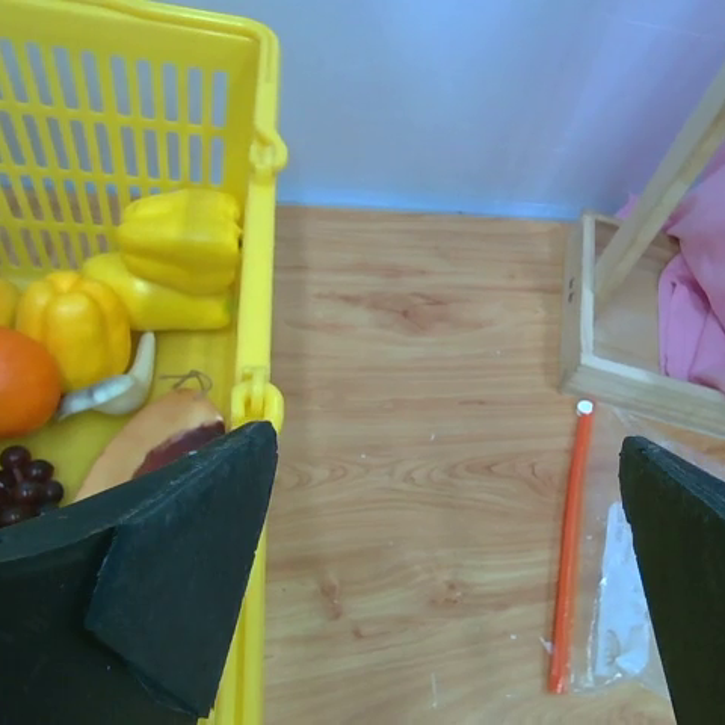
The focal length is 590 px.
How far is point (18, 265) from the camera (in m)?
0.49
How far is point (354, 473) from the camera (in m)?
0.49
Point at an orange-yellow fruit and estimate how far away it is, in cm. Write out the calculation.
Location: (6, 373)
Edge pixels: (8, 328), (8, 437)
Span in the image = 437 - 328 = 109 px
True span ≈ 7.1 cm
Depth = focal length · true span / span in the image = 590 · 7.1 / 109 = 38.4 cm
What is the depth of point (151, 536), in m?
0.09
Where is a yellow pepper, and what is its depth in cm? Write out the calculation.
Location: (70, 313)
Edge pixels: (41, 280), (117, 374)
Span in the image = √((117 - 41)² + (374 - 280)²) = 121 px
True span ≈ 8.3 cm
Depth = focal length · true span / span in the image = 590 · 8.3 / 121 = 40.5 cm
